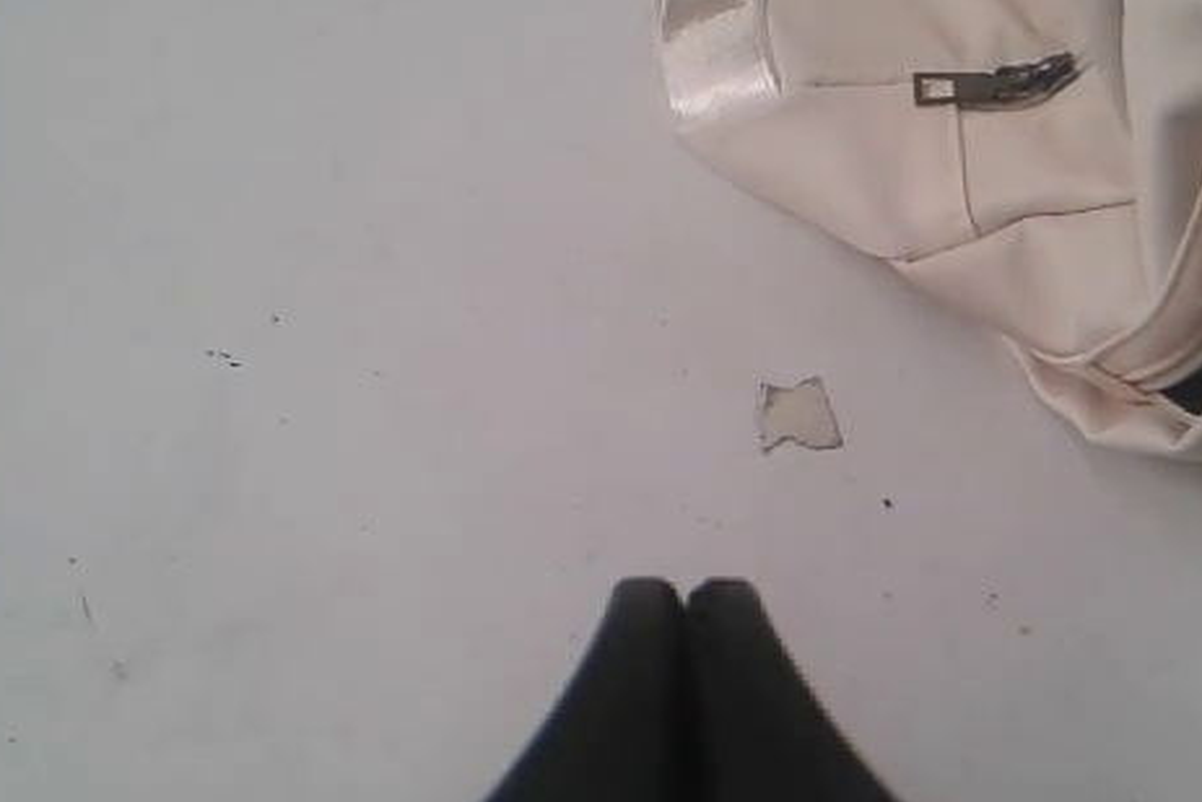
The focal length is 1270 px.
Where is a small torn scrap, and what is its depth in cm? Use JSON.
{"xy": [800, 413], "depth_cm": 32.3}
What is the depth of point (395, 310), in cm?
32.7
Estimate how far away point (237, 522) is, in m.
0.282
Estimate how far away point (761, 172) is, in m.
0.362
